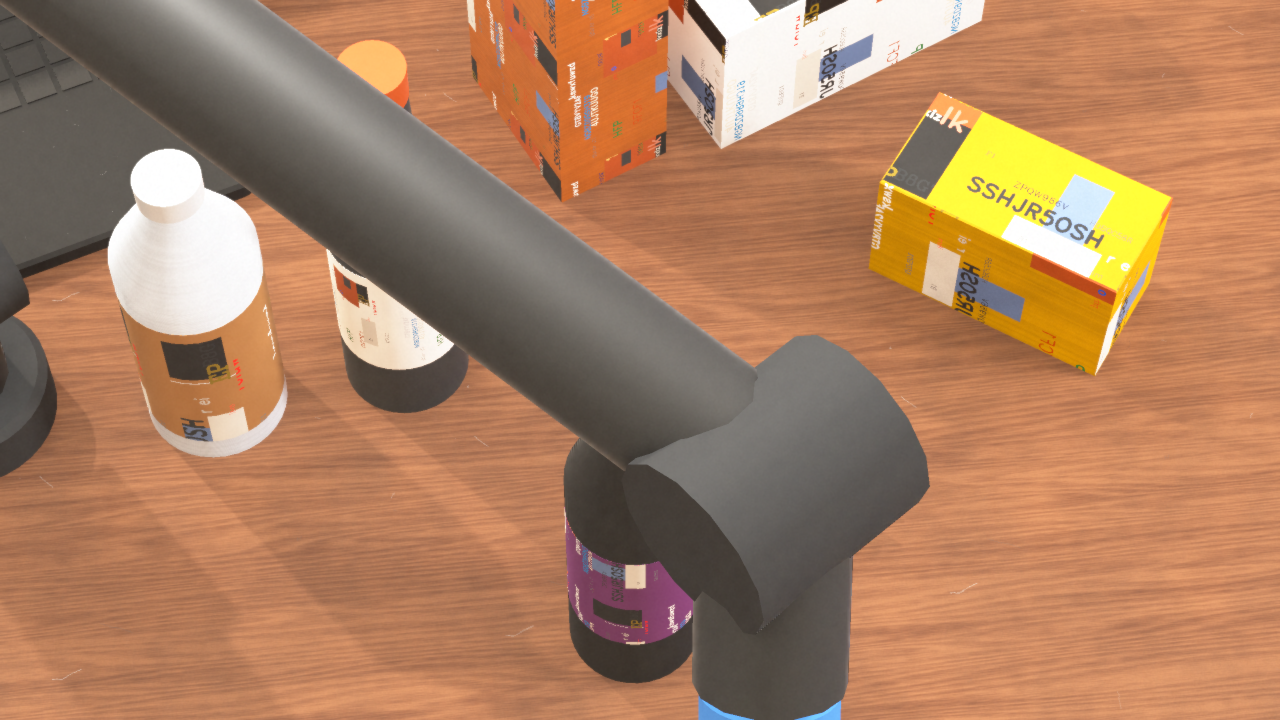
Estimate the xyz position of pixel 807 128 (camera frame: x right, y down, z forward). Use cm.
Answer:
(8.6, -11.9, 146.4)

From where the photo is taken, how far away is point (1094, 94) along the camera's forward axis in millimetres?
1476

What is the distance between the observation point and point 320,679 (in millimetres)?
1299

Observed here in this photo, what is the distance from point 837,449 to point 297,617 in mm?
515

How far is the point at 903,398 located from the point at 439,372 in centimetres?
22.4

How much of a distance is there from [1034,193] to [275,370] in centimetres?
36.8

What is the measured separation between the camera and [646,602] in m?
1.23

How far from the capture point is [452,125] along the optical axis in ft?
4.80

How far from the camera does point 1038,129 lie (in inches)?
57.65

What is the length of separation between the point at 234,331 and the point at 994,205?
1.184 feet

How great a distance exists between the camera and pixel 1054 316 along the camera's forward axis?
1364 millimetres

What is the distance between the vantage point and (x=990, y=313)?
1391 mm

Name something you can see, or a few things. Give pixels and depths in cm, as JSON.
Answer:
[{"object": "bottle", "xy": [197, 310], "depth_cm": 125.4}]

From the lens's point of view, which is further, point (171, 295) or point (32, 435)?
point (32, 435)

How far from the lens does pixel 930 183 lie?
4.443ft

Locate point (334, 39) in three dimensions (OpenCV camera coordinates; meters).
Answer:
(-0.160, -0.168, 1.494)

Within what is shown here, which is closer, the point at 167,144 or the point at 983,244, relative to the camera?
the point at 983,244

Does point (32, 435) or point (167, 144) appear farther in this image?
point (167, 144)
